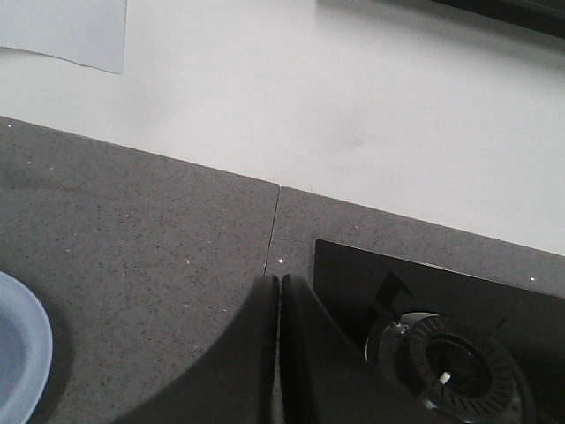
Need depth of the spot at [192, 64] from the camera. [centimetres] Round it. Number only.

55

Who is nearer to the camera, the spot at [218, 341] or the spot at [470, 214]?

spot at [218, 341]

How far from the camera would you say the spot at [320, 77] is, in centimetres? Round it. Number only.

54

